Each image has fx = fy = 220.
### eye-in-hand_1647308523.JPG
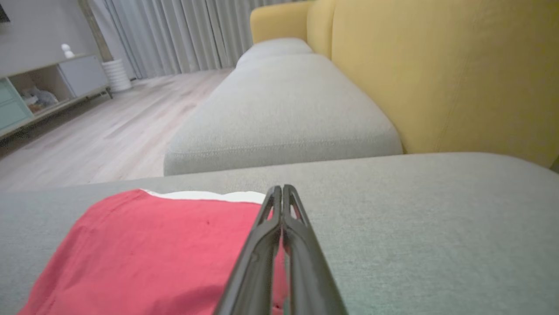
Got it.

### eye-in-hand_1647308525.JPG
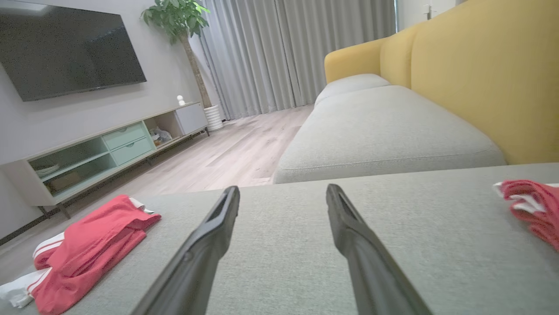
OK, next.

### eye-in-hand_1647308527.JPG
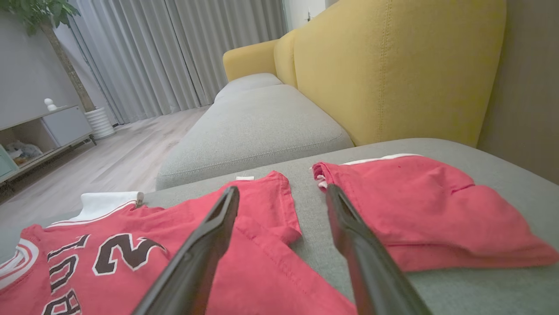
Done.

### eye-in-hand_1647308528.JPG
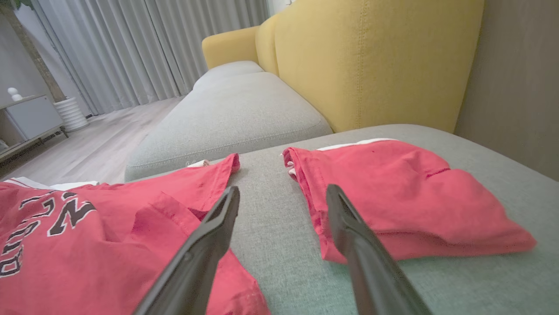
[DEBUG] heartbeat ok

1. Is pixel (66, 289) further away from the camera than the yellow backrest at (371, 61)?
no
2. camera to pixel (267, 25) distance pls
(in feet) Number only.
4.9
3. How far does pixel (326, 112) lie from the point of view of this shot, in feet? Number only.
2.0
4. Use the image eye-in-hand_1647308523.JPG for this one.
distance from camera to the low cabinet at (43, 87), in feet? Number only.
6.3
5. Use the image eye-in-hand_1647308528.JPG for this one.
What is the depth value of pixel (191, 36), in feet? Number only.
9.6
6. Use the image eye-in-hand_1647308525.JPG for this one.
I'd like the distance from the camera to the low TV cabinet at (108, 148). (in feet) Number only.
6.1
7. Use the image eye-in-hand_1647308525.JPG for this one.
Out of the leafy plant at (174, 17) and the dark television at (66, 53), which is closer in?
dark television
